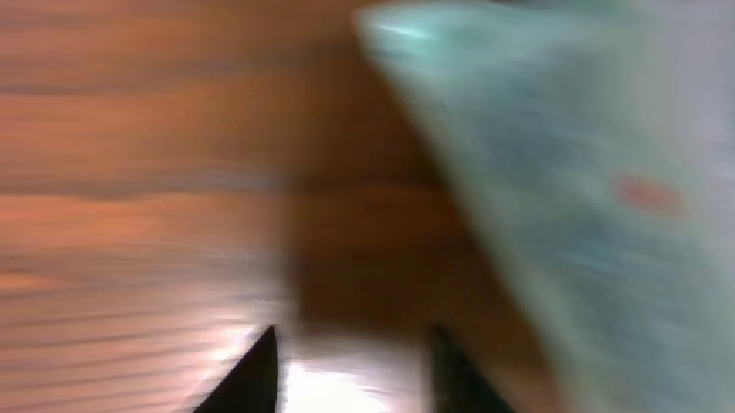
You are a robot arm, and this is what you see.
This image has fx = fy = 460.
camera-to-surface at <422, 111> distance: 106mm
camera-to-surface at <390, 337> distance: 113mm
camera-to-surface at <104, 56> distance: 111mm
